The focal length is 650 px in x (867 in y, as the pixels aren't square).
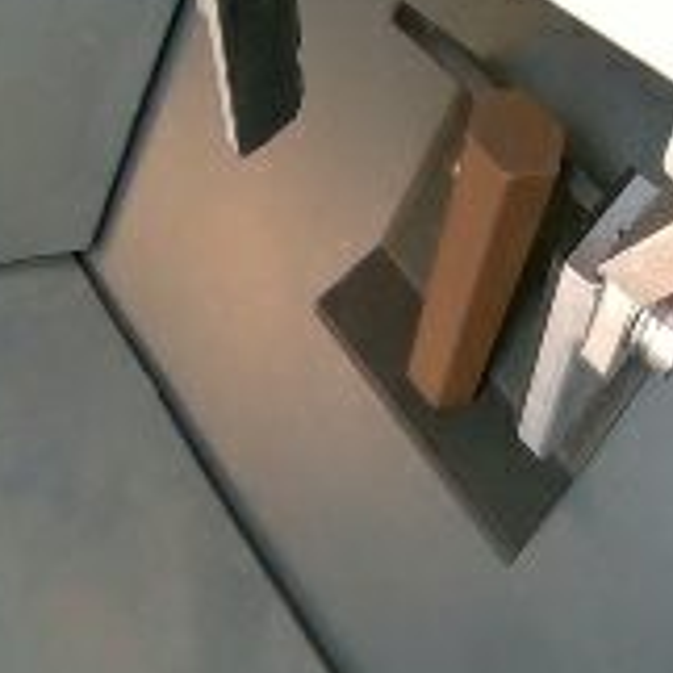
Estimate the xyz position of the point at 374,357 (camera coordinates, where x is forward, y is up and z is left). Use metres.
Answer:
(0.285, -0.007, -0.017)

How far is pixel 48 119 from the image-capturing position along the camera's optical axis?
400 mm

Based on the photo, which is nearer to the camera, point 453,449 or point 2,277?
point 453,449

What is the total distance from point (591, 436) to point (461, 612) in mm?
91

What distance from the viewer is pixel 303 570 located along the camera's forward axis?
355 millimetres

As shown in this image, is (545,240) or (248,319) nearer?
(545,240)

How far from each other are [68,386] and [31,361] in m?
0.030

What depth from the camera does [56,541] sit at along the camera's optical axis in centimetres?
36.8

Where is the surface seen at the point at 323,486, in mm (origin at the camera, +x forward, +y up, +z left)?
(344, -60, 6)

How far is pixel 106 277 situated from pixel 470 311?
0.284 meters

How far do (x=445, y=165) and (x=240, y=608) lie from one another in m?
0.204

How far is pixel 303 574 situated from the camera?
35.5 centimetres

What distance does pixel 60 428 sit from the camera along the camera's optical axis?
1.295ft

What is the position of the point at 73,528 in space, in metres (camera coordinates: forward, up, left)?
(0.370, -0.082, 0.149)

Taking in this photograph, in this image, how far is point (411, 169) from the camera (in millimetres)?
307

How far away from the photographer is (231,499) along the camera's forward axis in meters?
0.382

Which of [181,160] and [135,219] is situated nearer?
[181,160]

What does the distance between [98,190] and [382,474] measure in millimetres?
231

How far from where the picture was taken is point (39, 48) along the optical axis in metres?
0.384

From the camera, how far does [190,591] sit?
0.354m

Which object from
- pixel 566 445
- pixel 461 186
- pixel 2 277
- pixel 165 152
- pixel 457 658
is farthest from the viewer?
pixel 2 277

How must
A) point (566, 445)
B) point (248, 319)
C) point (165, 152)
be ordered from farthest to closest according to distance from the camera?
point (165, 152) → point (248, 319) → point (566, 445)

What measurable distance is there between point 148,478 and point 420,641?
171 millimetres
